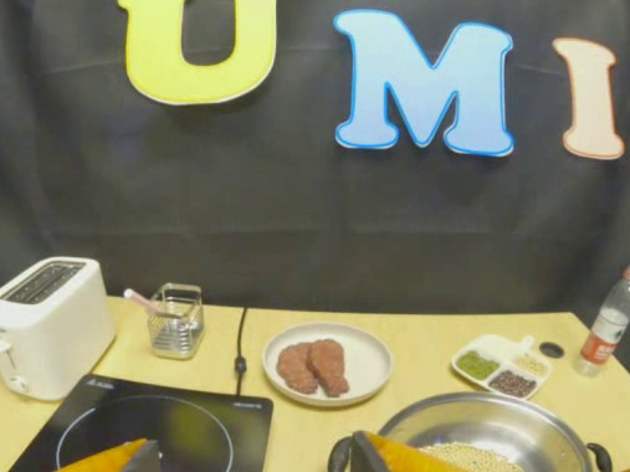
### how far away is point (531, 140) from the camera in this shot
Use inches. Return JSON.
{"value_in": 30.2}

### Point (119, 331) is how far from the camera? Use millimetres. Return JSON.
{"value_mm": 717}

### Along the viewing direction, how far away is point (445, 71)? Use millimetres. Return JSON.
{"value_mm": 719}

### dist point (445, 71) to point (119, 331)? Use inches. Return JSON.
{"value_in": 35.5}

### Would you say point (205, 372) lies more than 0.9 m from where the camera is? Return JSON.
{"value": false}

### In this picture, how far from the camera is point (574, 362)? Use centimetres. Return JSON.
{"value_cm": 66.5}

